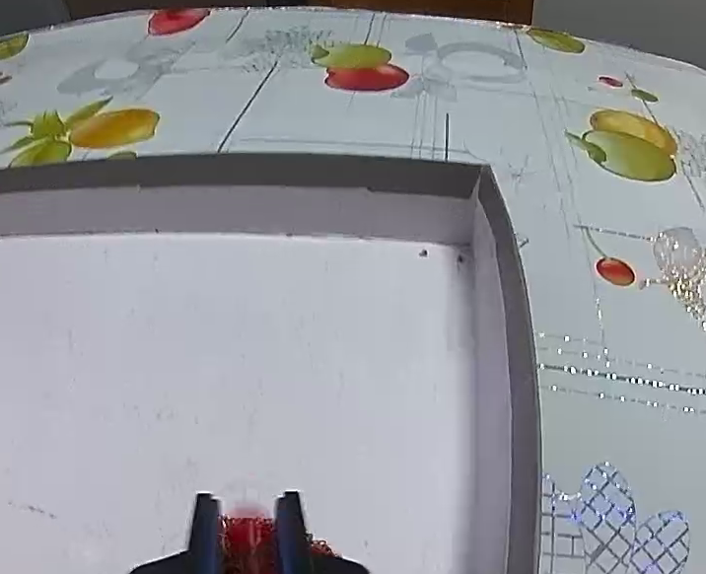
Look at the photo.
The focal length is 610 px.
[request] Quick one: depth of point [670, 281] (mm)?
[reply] about 229 mm
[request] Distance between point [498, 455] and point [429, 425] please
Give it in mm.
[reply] about 30 mm
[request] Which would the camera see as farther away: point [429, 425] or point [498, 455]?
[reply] point [429, 425]
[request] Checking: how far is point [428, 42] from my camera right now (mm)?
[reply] about 423 mm
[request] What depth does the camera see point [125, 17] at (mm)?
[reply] about 512 mm
